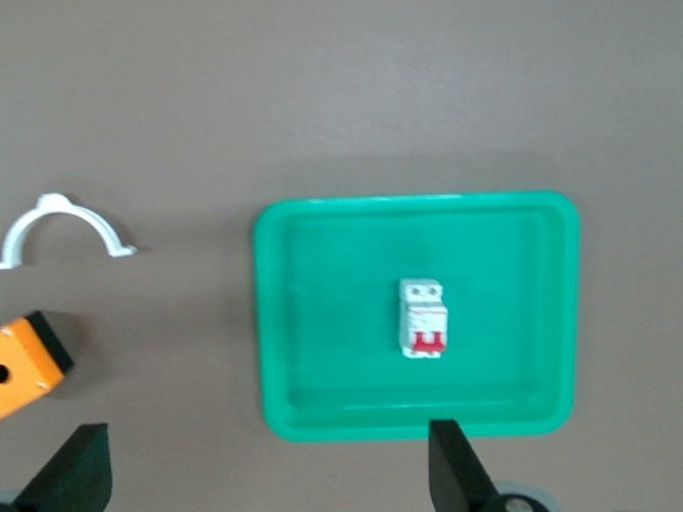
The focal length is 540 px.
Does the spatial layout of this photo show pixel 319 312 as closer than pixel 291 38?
No

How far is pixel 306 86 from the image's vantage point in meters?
0.553

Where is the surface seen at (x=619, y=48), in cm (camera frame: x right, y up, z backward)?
(28.3, 21.3, -56.3)

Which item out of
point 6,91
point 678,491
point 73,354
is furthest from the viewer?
point 678,491

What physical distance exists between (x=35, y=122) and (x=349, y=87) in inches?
13.11

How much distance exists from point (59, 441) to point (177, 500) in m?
0.153

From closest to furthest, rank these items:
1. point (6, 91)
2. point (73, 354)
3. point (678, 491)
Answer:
point (6, 91) → point (73, 354) → point (678, 491)

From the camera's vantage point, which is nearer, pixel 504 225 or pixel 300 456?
pixel 504 225

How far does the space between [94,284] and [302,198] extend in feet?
0.811

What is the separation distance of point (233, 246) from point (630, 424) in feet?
1.608

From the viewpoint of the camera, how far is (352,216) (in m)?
0.581

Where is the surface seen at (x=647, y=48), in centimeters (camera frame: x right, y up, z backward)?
(31.2, 21.3, -56.4)

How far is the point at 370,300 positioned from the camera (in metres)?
0.601

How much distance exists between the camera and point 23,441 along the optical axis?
610 millimetres

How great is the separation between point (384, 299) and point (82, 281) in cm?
33.3

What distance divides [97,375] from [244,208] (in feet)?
0.837

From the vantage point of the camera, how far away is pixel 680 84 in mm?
573

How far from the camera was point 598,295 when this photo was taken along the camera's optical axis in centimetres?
61.1

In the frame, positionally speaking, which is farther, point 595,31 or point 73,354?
point 73,354

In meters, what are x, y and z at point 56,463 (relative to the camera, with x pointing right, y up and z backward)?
(-0.066, -0.048, -0.123)

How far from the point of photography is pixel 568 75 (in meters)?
0.565

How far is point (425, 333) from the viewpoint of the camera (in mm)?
540

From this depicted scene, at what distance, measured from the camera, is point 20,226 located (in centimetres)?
54.8
